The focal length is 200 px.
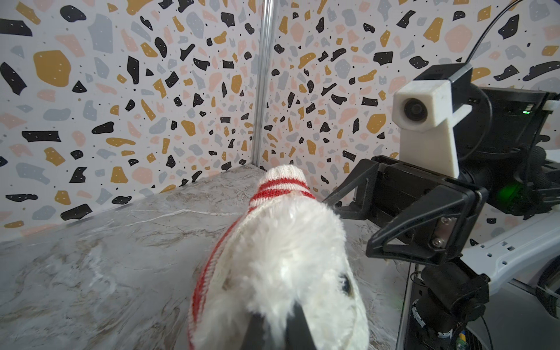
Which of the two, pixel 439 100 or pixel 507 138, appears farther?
pixel 507 138

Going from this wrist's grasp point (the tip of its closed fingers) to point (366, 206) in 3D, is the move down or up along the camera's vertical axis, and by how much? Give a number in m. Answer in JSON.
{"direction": "up", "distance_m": 0.027}

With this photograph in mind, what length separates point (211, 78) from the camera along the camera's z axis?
68.4cm

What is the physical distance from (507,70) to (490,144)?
1.742 feet

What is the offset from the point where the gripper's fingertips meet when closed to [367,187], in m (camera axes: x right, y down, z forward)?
(0.100, -0.048, 0.121)

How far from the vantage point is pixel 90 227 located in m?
0.491

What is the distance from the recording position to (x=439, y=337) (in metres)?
0.381

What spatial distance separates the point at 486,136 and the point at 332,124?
60.1 centimetres

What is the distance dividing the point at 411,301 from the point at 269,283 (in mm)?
525

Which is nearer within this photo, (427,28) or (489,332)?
(489,332)

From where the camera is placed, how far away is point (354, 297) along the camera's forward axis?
10.9cm

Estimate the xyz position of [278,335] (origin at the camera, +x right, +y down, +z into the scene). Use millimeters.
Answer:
(1, 47, 65)

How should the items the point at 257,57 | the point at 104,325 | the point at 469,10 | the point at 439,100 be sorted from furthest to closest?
the point at 257,57, the point at 469,10, the point at 104,325, the point at 439,100

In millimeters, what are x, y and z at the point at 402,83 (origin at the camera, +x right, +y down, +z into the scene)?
(398, -298, 618)

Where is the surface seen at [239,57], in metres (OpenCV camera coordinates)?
(-0.140, -0.446, 0.740)

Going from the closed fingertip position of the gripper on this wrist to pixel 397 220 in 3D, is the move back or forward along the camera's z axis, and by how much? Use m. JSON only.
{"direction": "forward", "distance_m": 0.058}

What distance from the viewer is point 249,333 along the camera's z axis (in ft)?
0.217

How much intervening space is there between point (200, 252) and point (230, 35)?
0.672m

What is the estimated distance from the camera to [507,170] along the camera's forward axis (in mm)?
206

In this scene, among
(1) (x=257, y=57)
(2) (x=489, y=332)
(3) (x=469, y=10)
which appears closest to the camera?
(2) (x=489, y=332)

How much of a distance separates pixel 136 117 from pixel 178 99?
0.132 m

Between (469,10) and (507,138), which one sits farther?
(469,10)

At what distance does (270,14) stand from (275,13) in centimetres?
2.5

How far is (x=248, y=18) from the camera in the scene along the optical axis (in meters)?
0.712

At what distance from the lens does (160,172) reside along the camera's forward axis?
0.660 metres

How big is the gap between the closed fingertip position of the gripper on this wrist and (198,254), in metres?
0.433

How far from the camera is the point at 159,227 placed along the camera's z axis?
1.717 ft
